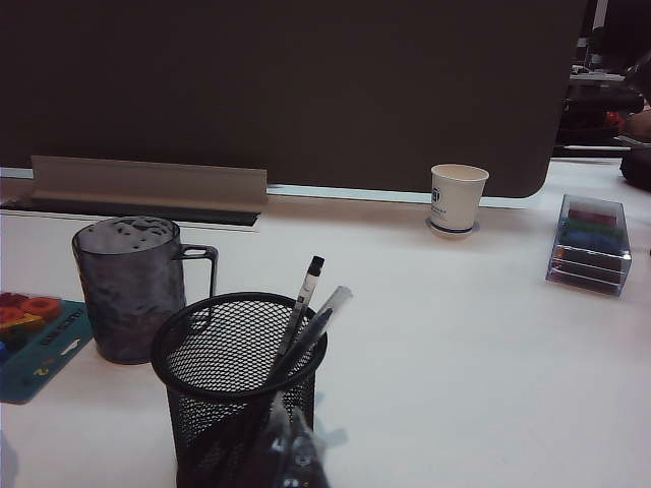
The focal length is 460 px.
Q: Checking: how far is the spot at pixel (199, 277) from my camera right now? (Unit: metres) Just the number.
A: 0.500
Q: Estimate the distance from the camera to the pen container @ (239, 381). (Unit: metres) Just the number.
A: 0.295
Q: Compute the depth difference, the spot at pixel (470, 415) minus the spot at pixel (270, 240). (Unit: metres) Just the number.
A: -0.262
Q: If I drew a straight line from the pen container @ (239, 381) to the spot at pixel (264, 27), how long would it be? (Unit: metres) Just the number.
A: 0.513
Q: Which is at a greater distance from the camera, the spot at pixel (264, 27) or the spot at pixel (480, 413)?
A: spot at pixel (264, 27)
